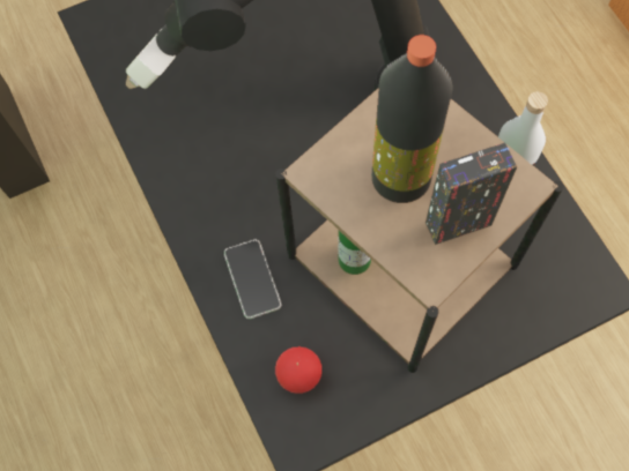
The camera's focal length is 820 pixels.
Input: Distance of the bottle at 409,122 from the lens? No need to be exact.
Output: 1.0 metres.
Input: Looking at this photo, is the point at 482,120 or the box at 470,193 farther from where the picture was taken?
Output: The point at 482,120.
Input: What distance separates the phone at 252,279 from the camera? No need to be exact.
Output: 1.5 metres.
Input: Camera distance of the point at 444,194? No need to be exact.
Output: 1.0 metres.
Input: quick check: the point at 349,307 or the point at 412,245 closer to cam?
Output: The point at 412,245.
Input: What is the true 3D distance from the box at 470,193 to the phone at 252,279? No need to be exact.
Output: 0.6 metres.
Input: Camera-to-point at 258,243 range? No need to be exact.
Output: 1.5 metres.
